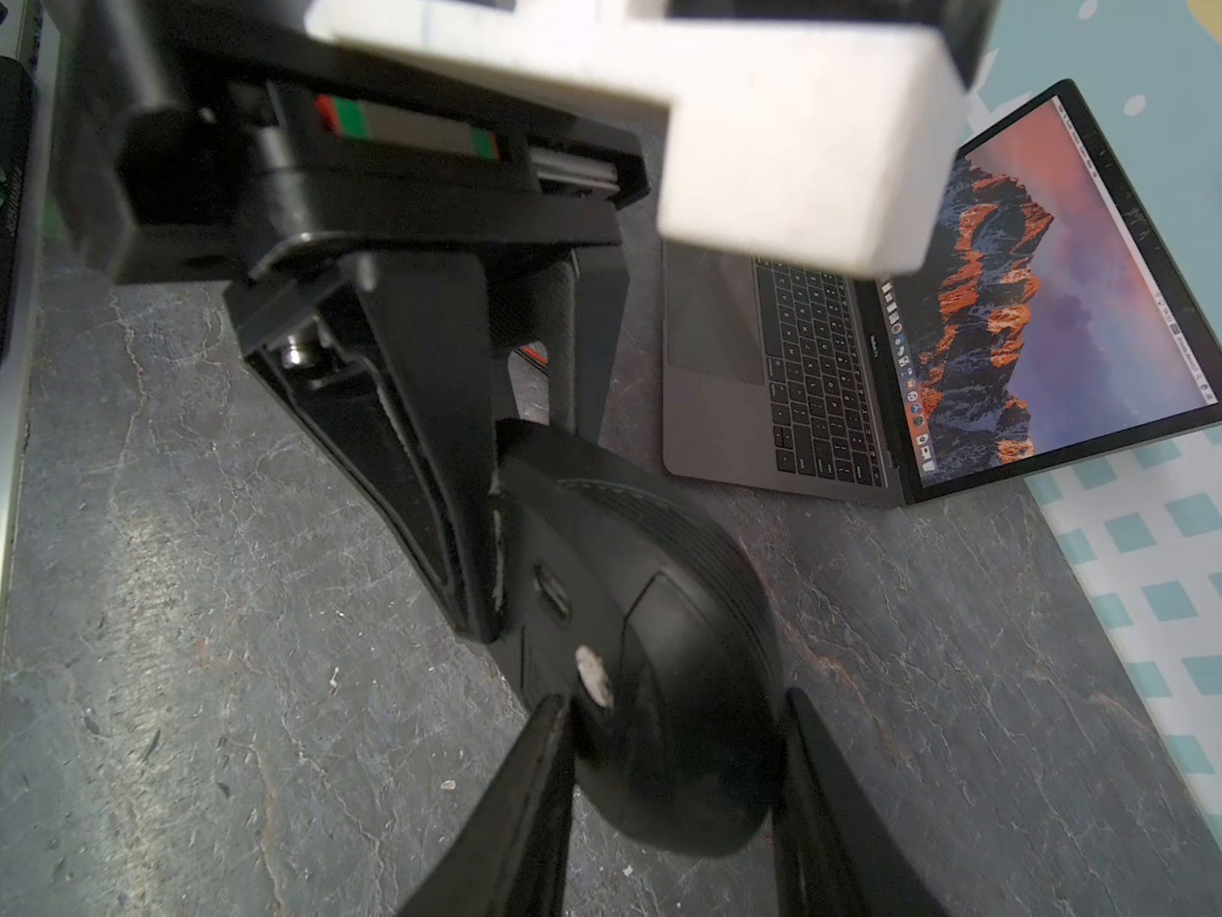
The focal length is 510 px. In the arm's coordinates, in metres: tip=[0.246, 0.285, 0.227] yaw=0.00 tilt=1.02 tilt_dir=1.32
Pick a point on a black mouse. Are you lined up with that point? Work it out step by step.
Black mouse: at (687, 604)
Where the gripper would land if lowered straight down: (672, 737)
Offset right in the picture ≈ -0.008 m (measured in the arm's xy plane; from this camera angle, the point appears right of the landing spot)
Offset up in the picture ≈ 0.016 m
Picture right, in the arm's axes = (cos(yaw), sin(yaw)) = (cos(0.00), sin(0.00)) = (1.000, 0.000)
Picture up, in the arm's axes = (-sin(yaw), cos(yaw)) = (0.000, 1.000)
Move = offset right * picture right + offset up * picture up = -0.008 * (1.000, 0.000) + 0.016 * (0.000, 1.000) = (-0.008, 0.016) m
Goal = tip + move = (0.246, 0.285) + (-0.008, 0.016) = (0.238, 0.301) m
Distance to move = sqrt((-0.008)^2 + 0.016^2) = 0.018 m
Lined up (within 0.02 m)? 0.018 < 0.02, so yes
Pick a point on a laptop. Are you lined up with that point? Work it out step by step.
Laptop: at (742, 358)
Where the gripper would land if lowered straight down: (672, 737)
Offset right in the picture ≈ 0.148 m
Offset up in the picture ≈ 0.273 m
Picture right, in the arm's axes = (cos(yaw), sin(yaw)) = (cos(0.00), sin(0.00)) = (1.000, 0.000)
Picture up, in the arm's axes = (-sin(yaw), cos(yaw)) = (0.000, 1.000)
Move = offset right * picture right + offset up * picture up = 0.148 * (1.000, 0.000) + 0.273 * (0.000, 1.000) = (0.148, 0.273) m
Goal = tip + move = (0.246, 0.285) + (0.148, 0.273) = (0.394, 0.558) m
Distance to move = sqrt(0.148^2 + 0.273^2) = 0.311 m
Lined up (within 0.02 m)? 0.311 >= 0.02, so no
